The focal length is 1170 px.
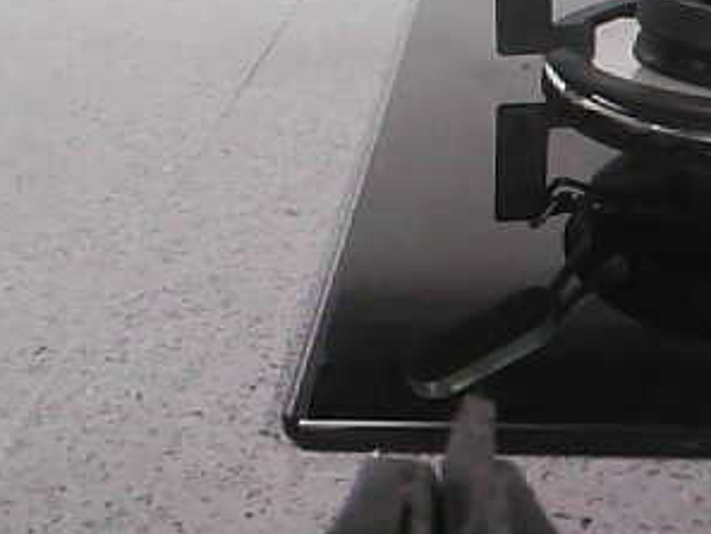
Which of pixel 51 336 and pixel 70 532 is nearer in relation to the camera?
pixel 70 532

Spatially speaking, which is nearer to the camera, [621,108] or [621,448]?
[621,448]

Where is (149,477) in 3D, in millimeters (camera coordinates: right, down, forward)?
(-42, 43, 244)

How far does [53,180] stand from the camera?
39.4cm

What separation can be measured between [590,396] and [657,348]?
0.087 ft

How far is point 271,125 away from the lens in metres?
0.433

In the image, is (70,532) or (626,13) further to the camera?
(626,13)

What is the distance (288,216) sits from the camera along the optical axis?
1.176ft

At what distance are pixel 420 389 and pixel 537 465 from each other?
34 mm

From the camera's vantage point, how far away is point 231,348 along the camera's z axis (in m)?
0.290

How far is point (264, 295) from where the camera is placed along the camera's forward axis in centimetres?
31.3

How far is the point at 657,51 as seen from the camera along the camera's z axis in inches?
16.50

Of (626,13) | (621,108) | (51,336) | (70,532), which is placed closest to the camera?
(70,532)

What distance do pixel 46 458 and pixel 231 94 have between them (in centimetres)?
24.0

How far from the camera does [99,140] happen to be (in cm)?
42.7

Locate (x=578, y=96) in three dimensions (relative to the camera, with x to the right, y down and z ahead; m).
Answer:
(0.079, -0.061, 0.413)

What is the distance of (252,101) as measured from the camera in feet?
1.498

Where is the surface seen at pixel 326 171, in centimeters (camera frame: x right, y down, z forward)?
(-0.9, -3.2, 39.1)

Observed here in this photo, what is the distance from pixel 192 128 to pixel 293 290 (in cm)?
13.9

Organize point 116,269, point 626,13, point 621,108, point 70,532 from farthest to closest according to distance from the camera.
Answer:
point 626,13 > point 621,108 > point 116,269 > point 70,532

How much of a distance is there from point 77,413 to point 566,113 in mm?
220

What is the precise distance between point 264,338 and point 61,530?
7.7 centimetres

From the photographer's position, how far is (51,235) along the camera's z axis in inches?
14.00
